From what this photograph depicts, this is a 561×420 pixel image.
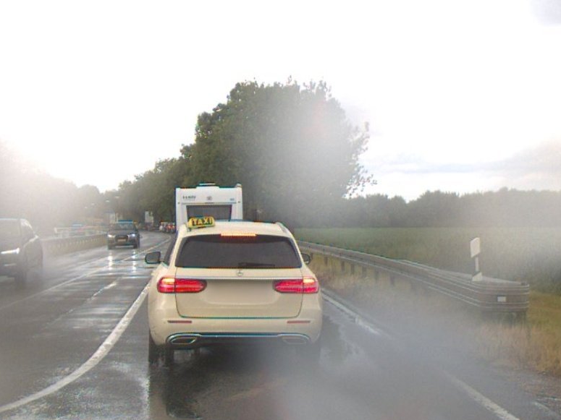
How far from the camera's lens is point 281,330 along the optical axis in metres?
11.4

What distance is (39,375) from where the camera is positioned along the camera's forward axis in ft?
38.3

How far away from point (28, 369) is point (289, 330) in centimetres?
276

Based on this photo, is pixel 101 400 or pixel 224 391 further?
pixel 224 391

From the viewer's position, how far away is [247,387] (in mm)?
11232

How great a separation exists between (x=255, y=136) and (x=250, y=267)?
64577mm

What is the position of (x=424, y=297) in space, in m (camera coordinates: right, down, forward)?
(2.41, 1.39, 19.53)

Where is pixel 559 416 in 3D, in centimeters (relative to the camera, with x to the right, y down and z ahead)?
(217, 154, 912)

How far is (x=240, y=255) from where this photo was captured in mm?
11545

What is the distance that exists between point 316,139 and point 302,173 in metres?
3.39

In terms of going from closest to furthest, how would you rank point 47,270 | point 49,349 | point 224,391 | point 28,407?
point 28,407, point 224,391, point 49,349, point 47,270

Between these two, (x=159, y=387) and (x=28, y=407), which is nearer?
(x=28, y=407)

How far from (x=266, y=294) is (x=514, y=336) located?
339 cm

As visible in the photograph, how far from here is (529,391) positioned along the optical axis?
10523 millimetres

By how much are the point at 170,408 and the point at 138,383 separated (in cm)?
52

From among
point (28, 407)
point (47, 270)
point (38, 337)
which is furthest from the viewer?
point (47, 270)

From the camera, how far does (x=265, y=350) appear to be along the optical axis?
11.3 meters

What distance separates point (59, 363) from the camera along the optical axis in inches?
497

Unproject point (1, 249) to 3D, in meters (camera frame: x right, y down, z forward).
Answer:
(-7.13, 0.95, 29.80)

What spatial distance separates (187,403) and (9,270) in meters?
19.5

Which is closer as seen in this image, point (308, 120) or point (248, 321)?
point (248, 321)

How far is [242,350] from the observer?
461 inches

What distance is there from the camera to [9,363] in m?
12.4
